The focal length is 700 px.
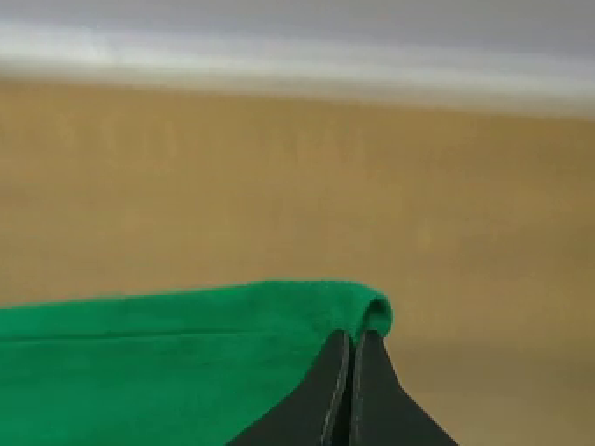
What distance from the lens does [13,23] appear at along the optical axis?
2.147ft

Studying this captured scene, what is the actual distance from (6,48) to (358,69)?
1.009ft

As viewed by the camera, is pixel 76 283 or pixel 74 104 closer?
pixel 76 283

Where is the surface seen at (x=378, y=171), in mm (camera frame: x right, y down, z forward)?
(62, -39, 526)

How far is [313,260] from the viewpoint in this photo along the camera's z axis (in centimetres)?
49.1

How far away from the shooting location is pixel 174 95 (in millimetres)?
587

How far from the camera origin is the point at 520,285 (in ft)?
1.51

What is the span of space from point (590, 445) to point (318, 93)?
1.104 ft

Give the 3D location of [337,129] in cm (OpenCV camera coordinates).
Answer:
(3.3, -7.4, 55.2)

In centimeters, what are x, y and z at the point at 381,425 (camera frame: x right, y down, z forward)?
(1.1, 2.7, 9.1)

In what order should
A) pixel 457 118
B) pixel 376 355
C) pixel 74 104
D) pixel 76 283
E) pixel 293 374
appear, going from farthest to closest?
pixel 74 104
pixel 457 118
pixel 76 283
pixel 293 374
pixel 376 355

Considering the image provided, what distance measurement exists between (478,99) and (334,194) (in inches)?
5.72

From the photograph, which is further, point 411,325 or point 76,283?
point 76,283

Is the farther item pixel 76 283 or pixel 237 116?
pixel 237 116

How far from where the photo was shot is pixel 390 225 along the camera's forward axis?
1.637 feet

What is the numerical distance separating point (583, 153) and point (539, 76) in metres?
0.09

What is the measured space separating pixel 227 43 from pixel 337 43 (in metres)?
0.10

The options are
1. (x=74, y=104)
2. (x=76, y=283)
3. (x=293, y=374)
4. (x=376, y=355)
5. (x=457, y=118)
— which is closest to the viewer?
(x=376, y=355)

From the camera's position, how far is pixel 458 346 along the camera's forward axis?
44.4 centimetres

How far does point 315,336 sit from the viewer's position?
23.2 centimetres

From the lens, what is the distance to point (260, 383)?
0.770ft

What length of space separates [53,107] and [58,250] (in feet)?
0.45

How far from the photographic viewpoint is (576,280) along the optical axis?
18.07 inches
